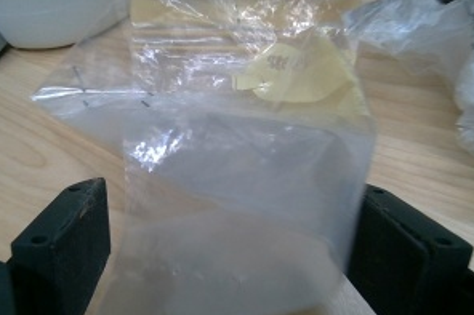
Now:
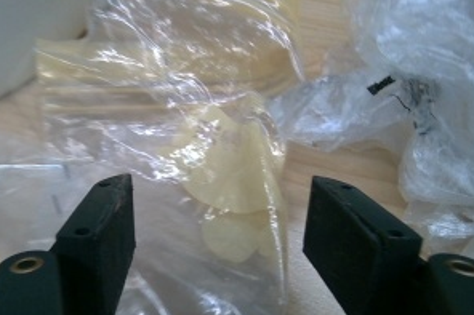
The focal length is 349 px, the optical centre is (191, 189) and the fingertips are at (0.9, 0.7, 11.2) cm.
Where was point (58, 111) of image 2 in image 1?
[144, 45]
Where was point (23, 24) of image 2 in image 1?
out of view
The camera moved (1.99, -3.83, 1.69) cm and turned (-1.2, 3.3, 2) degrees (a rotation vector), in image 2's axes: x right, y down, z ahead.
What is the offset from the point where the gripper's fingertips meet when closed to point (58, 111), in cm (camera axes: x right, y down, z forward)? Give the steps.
Match in image 1: (144, 45)
Lens distortion: small
Corrected for the turn = (144, 45) rotated by (1.2, -3.3, -2) degrees = (118, 37)
Parallax in y = 37 - 111 = -74 px
Pixels from centre = 37 - 189 = -152 px
Depth = (focal length * move down - pixels from centre * move ahead) / parallax = (349 * (-3.83) - (-152) * 1.69) / (-74) = (-1336.67 - (-256.88)) / (-74) = -1079.79 / (-74) = 14.6 cm
Right of the camera = (x - centre x) * depth / focal length = (58 - 191) * 14.6 / 349 = -5.6 cm
Down from the camera = (y - centre y) * depth / focal length = (111 - 189) * 14.6 / 349 = -3.3 cm
From the fingertips = (right, down, depth) - fingertips = (-5.6, -3.3, 14.6) - (0.9, 0.7, 11.2) = (-6.5, -4.0, 3.4) cm
Between the fingers? no
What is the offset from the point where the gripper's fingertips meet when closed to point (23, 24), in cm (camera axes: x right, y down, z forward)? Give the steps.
Match in image 1: out of view, so can't triangulate
Depth by eye ≈ 14.7 cm
Right of the camera = (x - centre x) * depth / focal length = (23 - 191) * 14.7 / 349 = -7.1 cm
Down from the camera = (y - centre y) * depth / focal length = (24 - 189) * 14.7 / 349 = -6.9 cm
From the fingertips = (right, down, depth) - fingertips = (-7.1, -6.9, 14.7) - (0.9, 0.7, 11.2) = (-8.0, -7.6, 3.5) cm
Between the fingers? no
